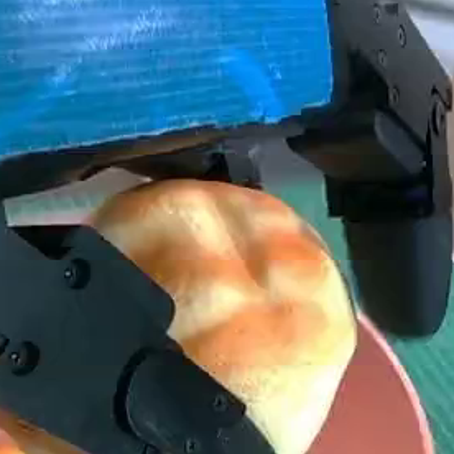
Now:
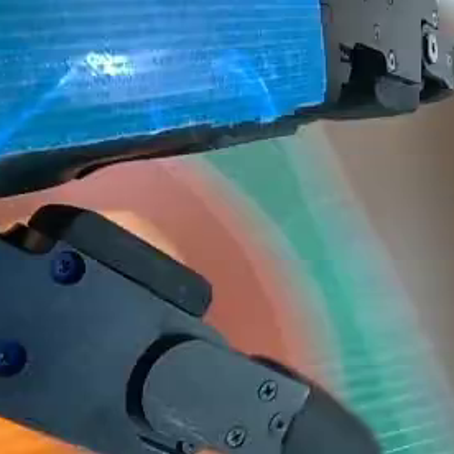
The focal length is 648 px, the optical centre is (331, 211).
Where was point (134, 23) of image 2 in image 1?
on the gripper
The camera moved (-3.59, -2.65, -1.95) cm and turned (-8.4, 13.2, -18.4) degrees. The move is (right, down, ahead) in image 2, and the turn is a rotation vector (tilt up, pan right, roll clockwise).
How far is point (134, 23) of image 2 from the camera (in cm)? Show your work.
In image 1: it moves with the camera, so can't triangulate
Estimated depth ≈ 6.2 cm
